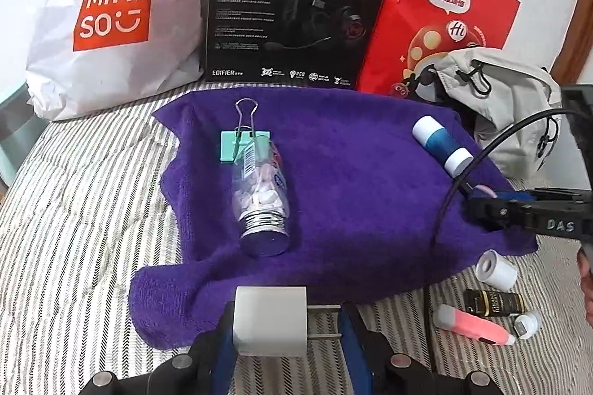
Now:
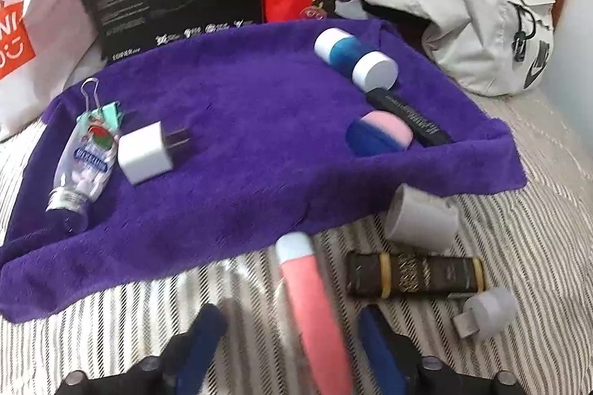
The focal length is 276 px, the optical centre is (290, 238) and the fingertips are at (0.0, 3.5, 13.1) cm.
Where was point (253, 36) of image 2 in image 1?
[365, 102]
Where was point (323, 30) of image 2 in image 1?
[421, 116]
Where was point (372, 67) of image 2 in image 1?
[462, 161]
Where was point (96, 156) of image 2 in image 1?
[282, 186]
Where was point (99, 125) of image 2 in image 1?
[277, 153]
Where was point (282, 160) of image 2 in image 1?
[418, 224]
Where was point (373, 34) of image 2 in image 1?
[453, 127]
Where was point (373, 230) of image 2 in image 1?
[471, 275]
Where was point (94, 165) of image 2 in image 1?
[283, 194]
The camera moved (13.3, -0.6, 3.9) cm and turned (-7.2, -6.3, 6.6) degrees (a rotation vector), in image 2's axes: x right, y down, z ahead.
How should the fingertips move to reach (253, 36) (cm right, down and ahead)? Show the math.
Same point in image 1: (365, 102)
Lens distortion: too large to triangulate
Estimated depth ~ 20.9 cm
Right of the camera ~ -3.6 cm
Down from the camera ~ -19.3 cm
From the fingertips = (right, down, depth) - fingertips = (-3.6, -19.3, 20.9) - (0.0, 3.5, 13.1) = (-3.6, -22.8, 7.8) cm
If I closed now, would that point be between the fingertips? no
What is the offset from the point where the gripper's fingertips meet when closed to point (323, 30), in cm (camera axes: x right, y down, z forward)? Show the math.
Same point in image 1: (421, 116)
Lens distortion: too large to triangulate
Estimated depth ~ 21.6 cm
Right of the camera ~ 3.3 cm
Down from the camera ~ -20.7 cm
From the fingertips = (right, down, depth) - fingertips = (3.3, -20.7, 21.6) - (0.0, 3.5, 13.1) = (3.3, -24.2, 8.5) cm
If I closed now, would that point be between the fingertips? no
